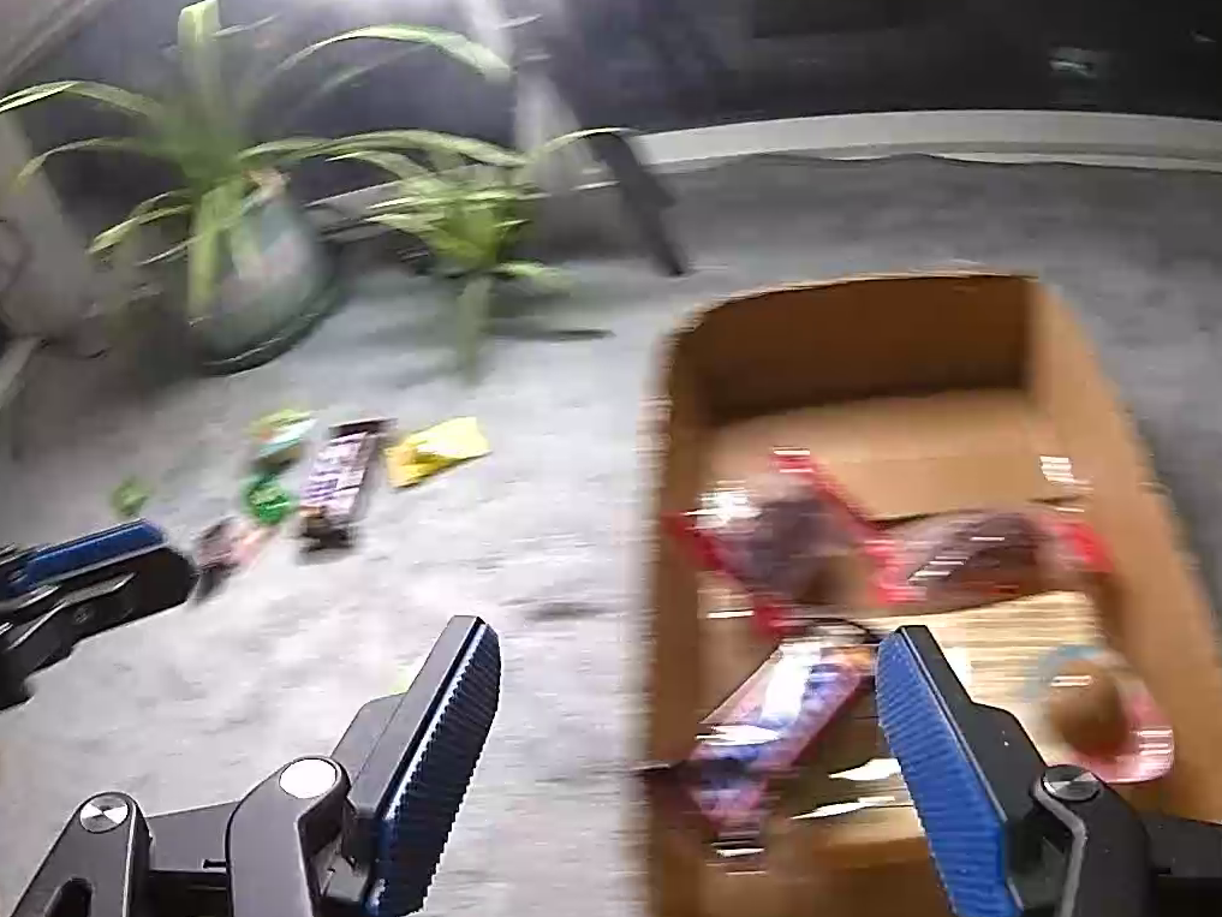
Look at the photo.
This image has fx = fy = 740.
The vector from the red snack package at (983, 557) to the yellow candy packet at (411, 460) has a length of 286 millimeters.
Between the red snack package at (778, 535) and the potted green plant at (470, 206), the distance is 268 millimeters.
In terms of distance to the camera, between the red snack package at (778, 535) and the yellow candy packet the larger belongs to the yellow candy packet.
